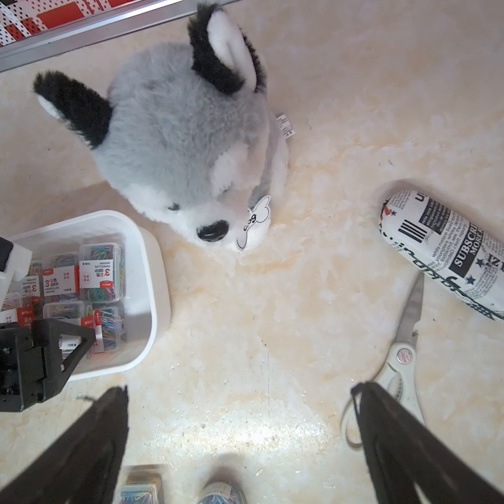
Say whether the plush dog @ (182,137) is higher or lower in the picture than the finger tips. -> Higher.
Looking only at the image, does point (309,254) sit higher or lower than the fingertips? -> Higher.
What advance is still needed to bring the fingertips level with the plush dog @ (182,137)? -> About 91 mm.
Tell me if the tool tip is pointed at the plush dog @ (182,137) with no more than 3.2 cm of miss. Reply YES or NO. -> NO.
